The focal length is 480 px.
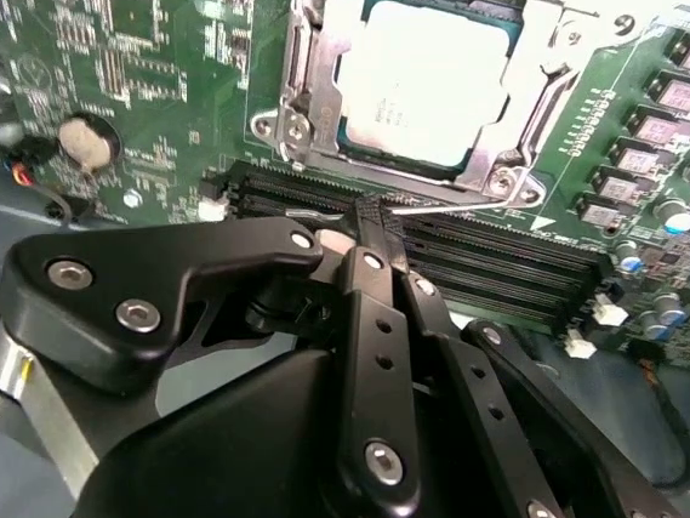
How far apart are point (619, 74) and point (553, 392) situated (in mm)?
92

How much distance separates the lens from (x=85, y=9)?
149mm

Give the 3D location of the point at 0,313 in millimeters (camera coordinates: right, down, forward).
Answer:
(-51, 8, 69)

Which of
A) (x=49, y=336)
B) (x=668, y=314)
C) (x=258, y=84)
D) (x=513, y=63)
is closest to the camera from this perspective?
(x=49, y=336)

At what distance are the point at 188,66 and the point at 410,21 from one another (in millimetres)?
74

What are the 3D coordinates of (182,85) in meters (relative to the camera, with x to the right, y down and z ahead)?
(-0.055, -0.059, 0.160)

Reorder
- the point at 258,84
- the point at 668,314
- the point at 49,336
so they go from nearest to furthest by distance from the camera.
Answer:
the point at 49,336
the point at 258,84
the point at 668,314

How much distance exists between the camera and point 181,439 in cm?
6.0

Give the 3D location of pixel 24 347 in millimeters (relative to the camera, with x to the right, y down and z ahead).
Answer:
(-47, 13, 69)

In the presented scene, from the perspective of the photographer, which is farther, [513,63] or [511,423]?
[513,63]

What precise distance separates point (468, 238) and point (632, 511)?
0.370 feet

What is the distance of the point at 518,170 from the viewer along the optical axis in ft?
0.511

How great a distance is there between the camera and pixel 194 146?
17.5cm

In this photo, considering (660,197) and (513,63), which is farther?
(660,197)

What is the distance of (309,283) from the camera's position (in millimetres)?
108

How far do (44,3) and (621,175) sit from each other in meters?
0.190

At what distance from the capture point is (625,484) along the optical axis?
8.4cm

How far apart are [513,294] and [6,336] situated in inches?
6.71

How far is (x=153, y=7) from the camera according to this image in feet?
0.476

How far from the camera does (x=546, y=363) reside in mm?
197

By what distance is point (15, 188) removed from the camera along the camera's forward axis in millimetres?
210

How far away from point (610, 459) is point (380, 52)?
113 millimetres

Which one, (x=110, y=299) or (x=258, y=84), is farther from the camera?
(x=258, y=84)
